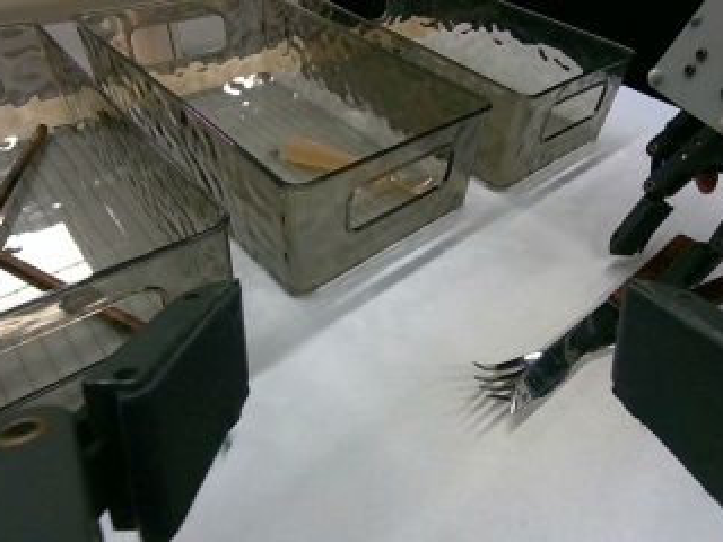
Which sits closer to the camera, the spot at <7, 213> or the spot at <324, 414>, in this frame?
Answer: spot at <324, 414>
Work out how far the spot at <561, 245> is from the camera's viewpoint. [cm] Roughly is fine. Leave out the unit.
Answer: 32
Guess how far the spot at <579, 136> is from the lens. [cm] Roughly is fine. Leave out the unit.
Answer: 39
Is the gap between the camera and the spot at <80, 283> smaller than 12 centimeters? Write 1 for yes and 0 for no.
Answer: 0
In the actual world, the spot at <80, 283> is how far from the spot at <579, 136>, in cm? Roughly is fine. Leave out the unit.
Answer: 37
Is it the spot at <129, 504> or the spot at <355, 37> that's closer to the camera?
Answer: spot at <129, 504>
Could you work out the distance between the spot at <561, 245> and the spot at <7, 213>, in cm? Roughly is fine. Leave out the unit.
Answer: 35
